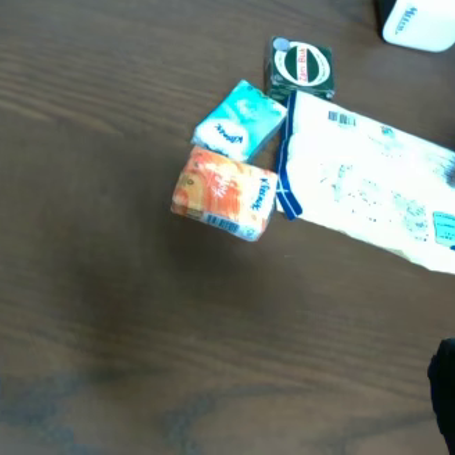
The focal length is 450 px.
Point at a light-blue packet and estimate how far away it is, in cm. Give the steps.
Location: (242, 124)
Endpoints: (218, 107), (263, 146)
Apparent size = sqrt((263 - 218)^2 + (146 - 107)^2) = 60 px
Real size ≈ 5.0 cm
Distance from the camera = focal length * real size / apparent size = 450 * 5.0 / 60 = 37.5 cm
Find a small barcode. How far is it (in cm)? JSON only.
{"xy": [214, 221], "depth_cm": 34.7}
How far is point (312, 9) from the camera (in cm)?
51.0
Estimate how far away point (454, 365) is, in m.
0.085
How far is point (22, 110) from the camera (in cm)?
37.7
